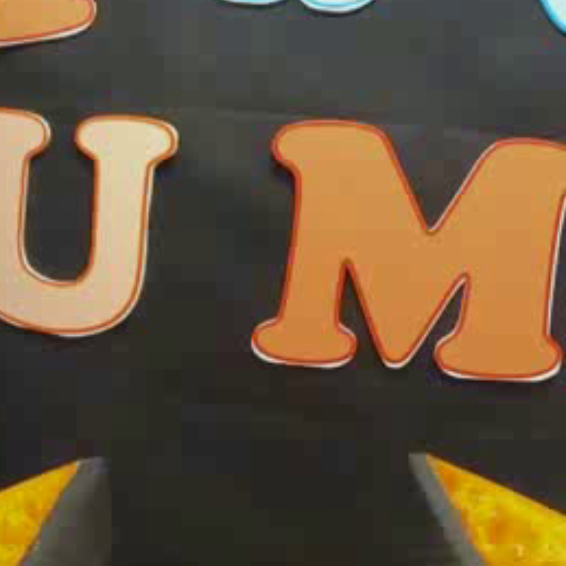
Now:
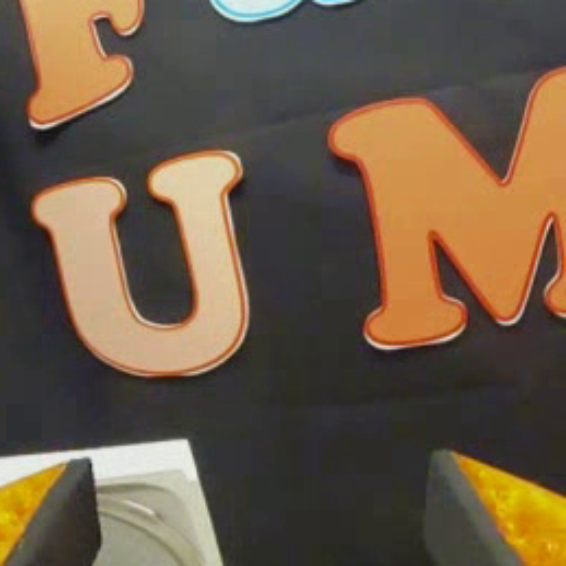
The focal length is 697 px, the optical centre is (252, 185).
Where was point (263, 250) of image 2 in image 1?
[173, 231]
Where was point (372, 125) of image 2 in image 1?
[320, 140]
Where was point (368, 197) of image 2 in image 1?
[294, 209]
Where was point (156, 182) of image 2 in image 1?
[85, 133]
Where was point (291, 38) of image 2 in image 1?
[267, 30]
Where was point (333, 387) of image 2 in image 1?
[204, 385]
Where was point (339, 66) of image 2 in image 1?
[305, 72]
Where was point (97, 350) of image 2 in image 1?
out of view
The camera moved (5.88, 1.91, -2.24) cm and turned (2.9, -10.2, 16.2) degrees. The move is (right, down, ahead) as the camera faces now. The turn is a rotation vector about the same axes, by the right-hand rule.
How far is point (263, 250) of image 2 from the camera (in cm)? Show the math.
In image 1: (173, 231)
Lens distortion: too large to triangulate
Depth ≈ 83.3 cm
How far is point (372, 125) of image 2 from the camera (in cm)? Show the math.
In image 1: (320, 140)
Lens distortion: too large to triangulate
Depth ≈ 78.4 cm
